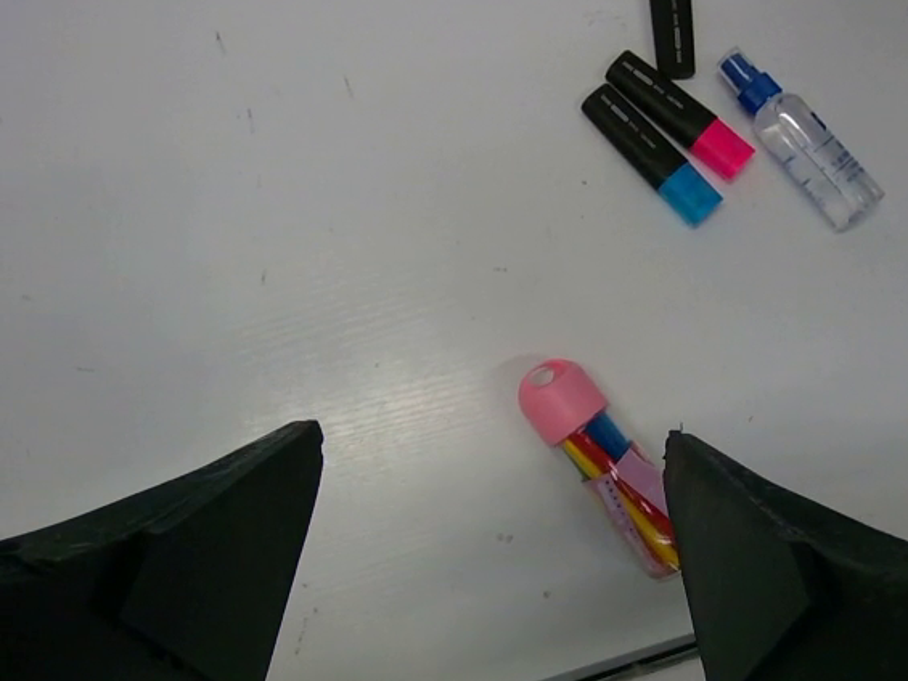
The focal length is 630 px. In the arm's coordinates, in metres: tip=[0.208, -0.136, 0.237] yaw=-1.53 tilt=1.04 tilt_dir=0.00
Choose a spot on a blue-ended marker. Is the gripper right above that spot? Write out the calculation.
Blue-ended marker: at (613, 114)
Spot straight below the gripper: (477, 460)
Error right in the image ≈ 0.079 m
Error up in the image ≈ 0.212 m
Image right, in the arm's axes = (cos(yaw), sin(yaw)) = (cos(-1.53), sin(-1.53)) = (0.041, -0.999)
Image up, in the arm's axes = (-sin(yaw), cos(yaw)) = (0.999, 0.041)
Move = error right · image right + error up · image up = 0.079 · (0.041, -0.999) + 0.212 · (0.999, 0.041) = (0.215, -0.070) m
Goal = tip + move = (0.208, -0.136) + (0.215, -0.070) = (0.423, -0.206) m
Distance to move = √(0.215² + (-0.070)²) = 0.226 m
Lined up (within 0.02 m)? 0.226 ≥ 0.02, so no
